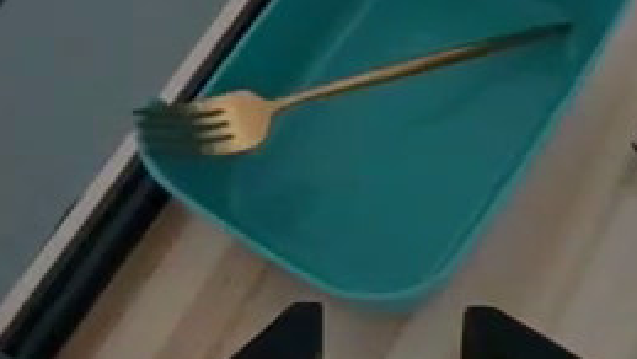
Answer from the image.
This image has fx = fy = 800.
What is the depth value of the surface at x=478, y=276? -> 354mm.
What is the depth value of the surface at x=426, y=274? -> 354mm.
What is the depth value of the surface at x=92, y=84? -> 1433mm.
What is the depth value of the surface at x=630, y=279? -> 341mm.
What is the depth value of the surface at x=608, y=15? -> 348mm.
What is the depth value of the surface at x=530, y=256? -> 353mm.
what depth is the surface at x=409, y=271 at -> Looks like 356mm.
